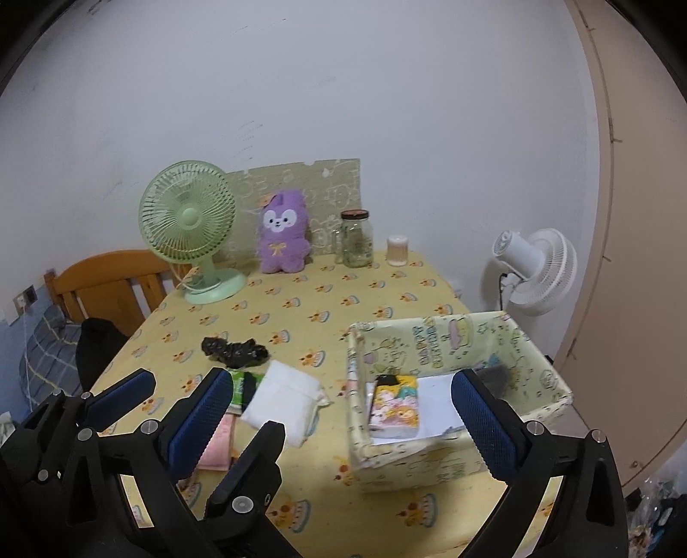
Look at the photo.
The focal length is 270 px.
Let's figure out how wide the purple plush is.
a: 4.7 inches
b: 9.6 inches
a
I want to know how far the white floor fan at 542,262 is from the camera.
a: 24.4 inches
b: 44.4 inches
a
Estimate the camera's range to the patterned fabric box at 421,347.
a: 11.6 inches
b: 24.8 inches
c: 5.4 inches
d: 2.5 inches
a
Need depth of the green desk fan at 187,208 from the camera.
a: 27.6 inches
b: 45.1 inches
c: 10.4 inches
d: 17.0 inches
d
What distance separates the purple plush from the camera?
a: 25.9 inches
b: 13.3 inches
a
